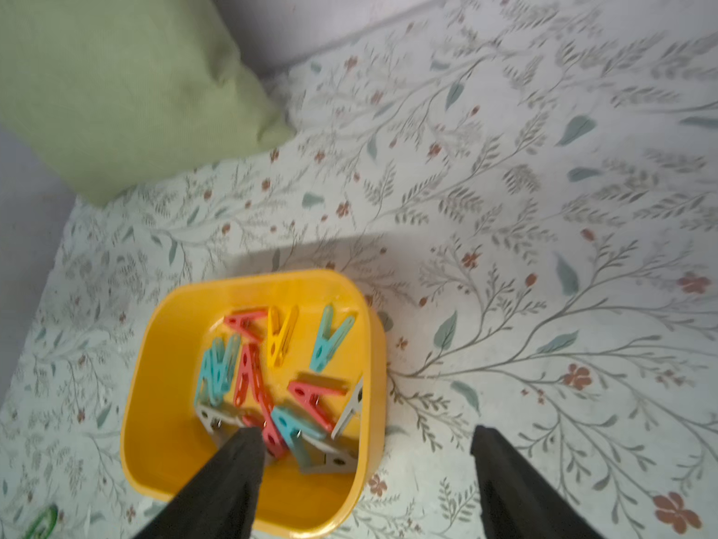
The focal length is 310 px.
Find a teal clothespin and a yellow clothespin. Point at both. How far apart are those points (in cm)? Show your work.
Teal clothespin: pixel (291, 425), depth ≈ 27.5 cm
Yellow clothespin: pixel (279, 331), depth ≈ 32.1 cm
Difference across the image ≈ 7.4 cm
Depth difference = 32.1 - 27.5 = 4.6 cm
Straight-line distance = √(difference across the image² + depth difference²) = √(7.4² + 4.6²) = 8.7 cm
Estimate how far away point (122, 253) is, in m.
0.49
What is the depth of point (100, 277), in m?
0.50
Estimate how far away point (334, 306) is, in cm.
30.0
